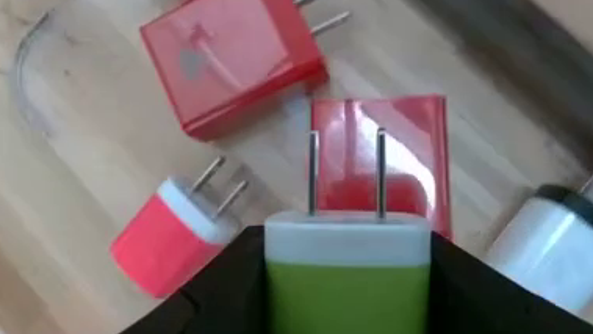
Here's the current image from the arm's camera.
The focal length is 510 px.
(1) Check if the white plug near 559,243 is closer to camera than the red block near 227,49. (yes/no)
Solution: yes
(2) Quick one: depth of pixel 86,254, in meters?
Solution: About 0.210 meters from the camera.
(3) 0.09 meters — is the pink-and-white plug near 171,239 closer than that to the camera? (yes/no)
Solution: no
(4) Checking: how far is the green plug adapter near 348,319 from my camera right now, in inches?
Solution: Maybe 3.2 inches.
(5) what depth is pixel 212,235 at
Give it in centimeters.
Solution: Pixel 212,235 sits about 17.0 centimeters away.
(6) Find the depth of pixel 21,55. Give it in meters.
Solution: Roughly 0.221 meters from the viewpoint.
